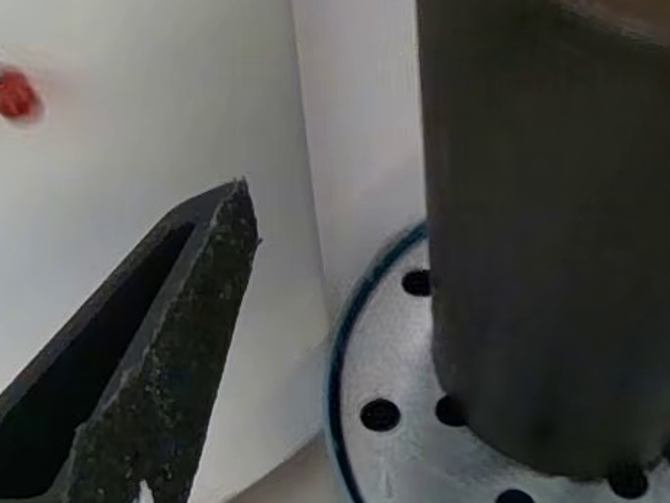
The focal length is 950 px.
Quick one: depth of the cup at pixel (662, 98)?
Approx. 3.9 in.
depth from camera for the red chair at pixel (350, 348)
The camera can't see the red chair from here.
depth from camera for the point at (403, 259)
Approx. 8.7 in.
